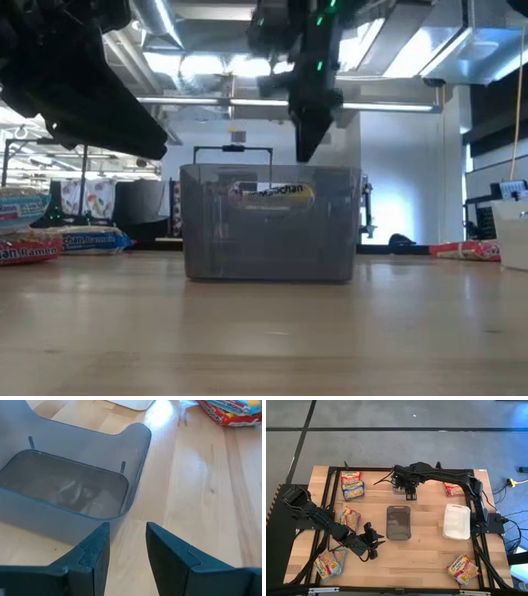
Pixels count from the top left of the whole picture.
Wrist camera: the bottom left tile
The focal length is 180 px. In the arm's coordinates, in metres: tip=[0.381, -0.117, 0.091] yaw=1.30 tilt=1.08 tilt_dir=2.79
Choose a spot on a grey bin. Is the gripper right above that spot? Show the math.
Grey bin: at (59, 484)
Going straight down, the gripper lands at: (107, 578)
Gap right in the picture ~ -0.068 m
Gap up in the picture ~ 0.117 m
Picture right, in the arm's axes = (cos(yaw), sin(yaw)) = (cos(1.30), sin(1.30)) = (0.267, 0.964)
Picture up, in the arm's axes = (-sin(yaw), cos(yaw)) = (-0.964, 0.267)
Move = gap right * picture right + gap up * picture up = -0.068 * (0.267, 0.964) + 0.117 * (-0.964, 0.267) = (-0.131, -0.034) m
Target = tip + move = (0.381, -0.117) + (-0.131, -0.034) = (0.250, -0.151) m
Distance to move = sqrt((-0.131)**2 + (-0.034)**2) = 0.135 m
Lined up (within 0.02 m)? 0.135 >= 0.02, so no
